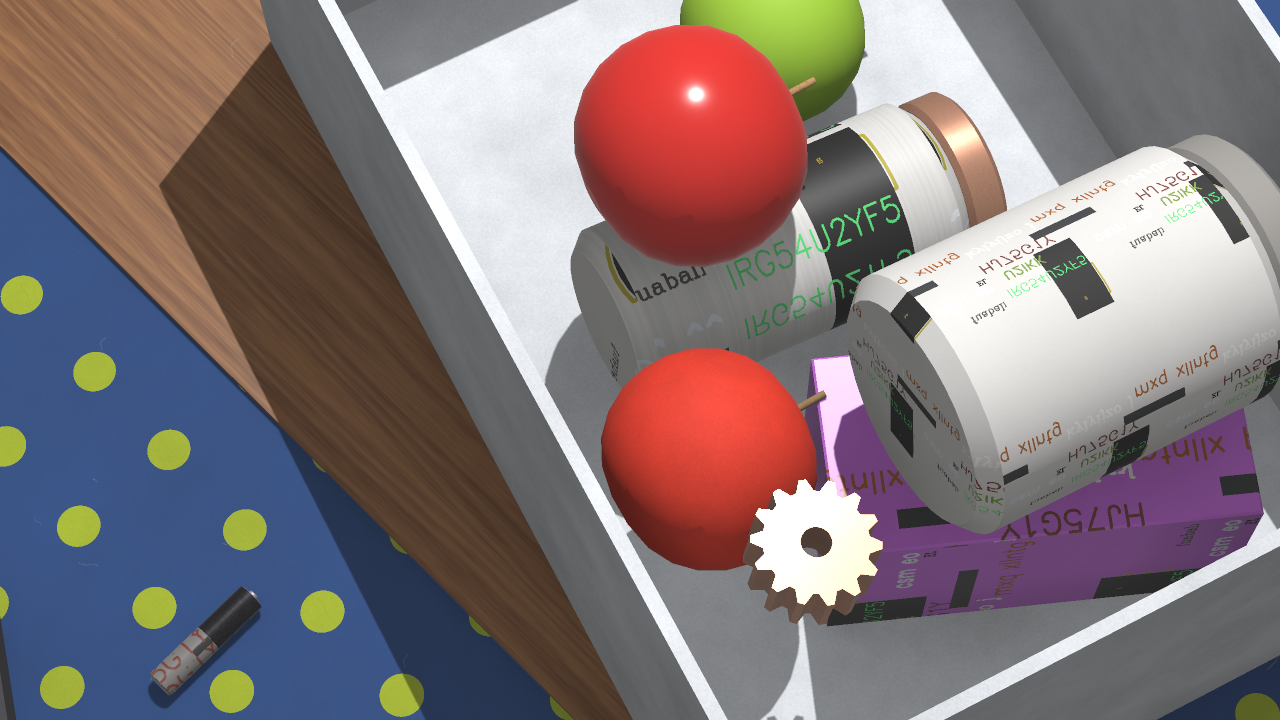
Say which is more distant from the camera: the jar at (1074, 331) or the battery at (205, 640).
Looking at the jar at (1074, 331) and the battery at (205, 640), the one further back is the battery.
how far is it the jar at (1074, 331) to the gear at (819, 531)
The distance from the jar at (1074, 331) to the gear at (819, 531) is 10.6 centimetres.
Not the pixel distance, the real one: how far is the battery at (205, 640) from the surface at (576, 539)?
The straight-line distance between the battery at (205, 640) and the surface at (576, 539) is 15.9 centimetres.
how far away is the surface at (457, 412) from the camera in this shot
The surface at (457, 412) appears at a camera distance of 107.4 centimetres.
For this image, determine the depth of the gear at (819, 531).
The z-distance from the camera to the gear at (819, 531) is 94.0 centimetres.
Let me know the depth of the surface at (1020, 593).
The surface at (1020, 593) is at a depth of 102.6 centimetres.
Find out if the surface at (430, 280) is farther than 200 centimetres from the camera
nope
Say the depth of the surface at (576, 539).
From the lens, the surface at (576, 539) is about 95.2 centimetres away.
